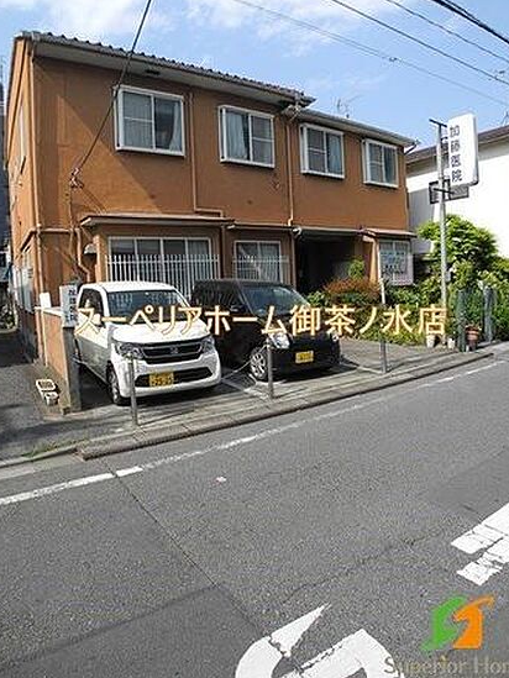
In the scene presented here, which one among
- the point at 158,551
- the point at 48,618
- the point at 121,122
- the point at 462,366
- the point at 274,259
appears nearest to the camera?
the point at 48,618

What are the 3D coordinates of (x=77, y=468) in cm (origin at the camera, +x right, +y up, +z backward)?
(-177, -129, -549)

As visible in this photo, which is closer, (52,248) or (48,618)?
(48,618)

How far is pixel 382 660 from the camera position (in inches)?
101

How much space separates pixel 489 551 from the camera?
3.50 meters

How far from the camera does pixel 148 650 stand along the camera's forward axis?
2700 mm

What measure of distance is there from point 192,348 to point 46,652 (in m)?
5.54

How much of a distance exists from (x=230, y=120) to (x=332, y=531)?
1312 cm

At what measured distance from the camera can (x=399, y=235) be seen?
61.5 ft

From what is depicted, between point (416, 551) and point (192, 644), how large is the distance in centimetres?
159

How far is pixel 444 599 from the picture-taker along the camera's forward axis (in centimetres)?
301

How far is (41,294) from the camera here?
11.9 meters

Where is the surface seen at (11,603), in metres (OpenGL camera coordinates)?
(-1.40, -1.52, -3.19)

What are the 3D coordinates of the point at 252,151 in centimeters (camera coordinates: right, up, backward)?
(-5, 530, -1525)

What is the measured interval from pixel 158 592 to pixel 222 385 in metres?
5.91

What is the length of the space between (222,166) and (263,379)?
764 cm

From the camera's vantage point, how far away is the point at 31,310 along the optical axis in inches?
573

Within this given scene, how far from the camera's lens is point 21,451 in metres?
6.07

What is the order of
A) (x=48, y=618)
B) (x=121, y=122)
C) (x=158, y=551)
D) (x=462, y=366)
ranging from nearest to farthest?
(x=48, y=618) → (x=158, y=551) → (x=462, y=366) → (x=121, y=122)

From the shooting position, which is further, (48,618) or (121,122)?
(121,122)

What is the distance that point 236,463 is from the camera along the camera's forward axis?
17.7ft

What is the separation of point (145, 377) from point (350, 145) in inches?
516

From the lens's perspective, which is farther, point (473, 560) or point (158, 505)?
point (158, 505)
